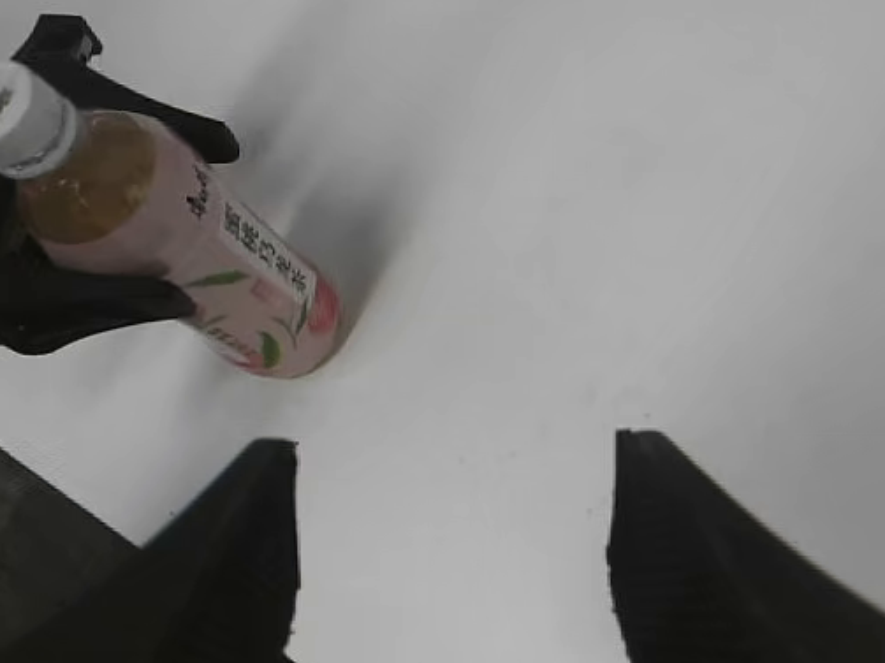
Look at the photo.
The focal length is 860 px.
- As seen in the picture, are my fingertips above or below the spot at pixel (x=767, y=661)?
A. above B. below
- A
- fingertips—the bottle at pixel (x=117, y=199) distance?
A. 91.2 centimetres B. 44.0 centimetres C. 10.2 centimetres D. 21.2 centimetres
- D
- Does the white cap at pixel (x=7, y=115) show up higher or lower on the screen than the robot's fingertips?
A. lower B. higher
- B
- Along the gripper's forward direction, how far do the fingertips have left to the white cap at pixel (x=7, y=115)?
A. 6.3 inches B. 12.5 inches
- A
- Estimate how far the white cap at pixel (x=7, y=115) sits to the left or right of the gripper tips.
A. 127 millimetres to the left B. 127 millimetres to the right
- A
